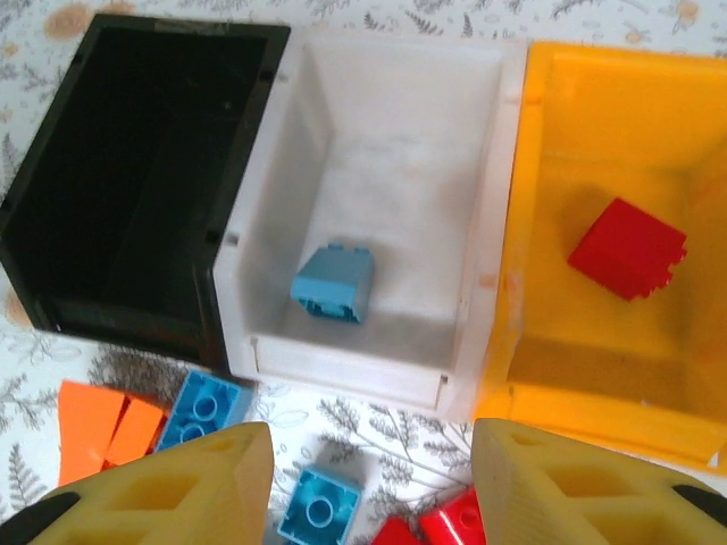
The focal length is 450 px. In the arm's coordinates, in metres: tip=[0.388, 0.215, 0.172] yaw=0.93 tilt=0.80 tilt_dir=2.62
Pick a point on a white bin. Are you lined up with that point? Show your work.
White bin: pixel (352, 369)
Spot straight below the gripper: (406, 438)
Offset right in the image ≈ -0.021 m
Offset up in the image ≈ 0.032 m
Image right, in the arm's axes = (cos(yaw), sin(yaw)) = (cos(0.93), sin(0.93)) = (0.598, 0.802)
Image up, in the arm's axes = (-sin(yaw), cos(yaw)) = (-0.802, 0.598)
Move = offset right × image right + offset up × image up = -0.021 × (0.598, 0.802) + 0.032 × (-0.802, 0.598) = (-0.038, 0.002) m
Target = tip + move = (0.388, 0.215) + (-0.038, 0.002) = (0.350, 0.217) m
Distance to move = √((-0.038)² + 0.002²) = 0.038 m
Lined up (within 0.02 m)? 0.038 ≥ 0.02, so no
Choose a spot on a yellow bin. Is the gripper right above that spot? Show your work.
Yellow bin: pixel (603, 403)
Spot straight below the gripper: (406, 438)
Offset right in the image ≈ 0.088 m
Offset up in the image ≈ 0.013 m
Image right, in the arm's axes = (cos(yaw), sin(yaw)) = (cos(0.93), sin(0.93)) = (0.598, 0.802)
Image up, in the arm's axes = (-sin(yaw), cos(yaw)) = (-0.802, 0.598)
Move = offset right × image right + offset up × image up = 0.088 × (0.598, 0.802) + 0.013 × (-0.802, 0.598) = (0.042, 0.078) m
Target = tip + move = (0.388, 0.215) + (0.042, 0.078) = (0.430, 0.293) m
Distance to move = √(0.042² + 0.078²) = 0.089 m
Lined up (within 0.02 m)? 0.089 ≥ 0.02, so no
